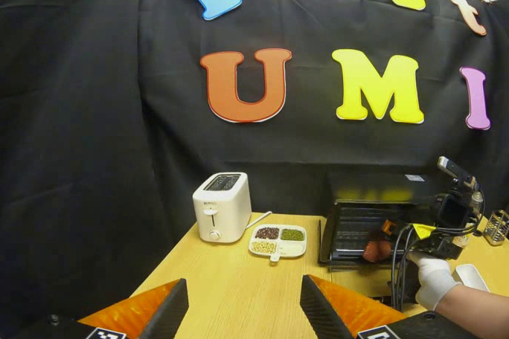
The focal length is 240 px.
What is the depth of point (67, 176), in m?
0.565
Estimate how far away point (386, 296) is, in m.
0.374
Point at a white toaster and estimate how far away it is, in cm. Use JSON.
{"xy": [220, 197], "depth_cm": 58.3}
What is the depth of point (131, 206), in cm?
77.9
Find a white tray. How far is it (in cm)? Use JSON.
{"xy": [286, 249], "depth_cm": 56.7}
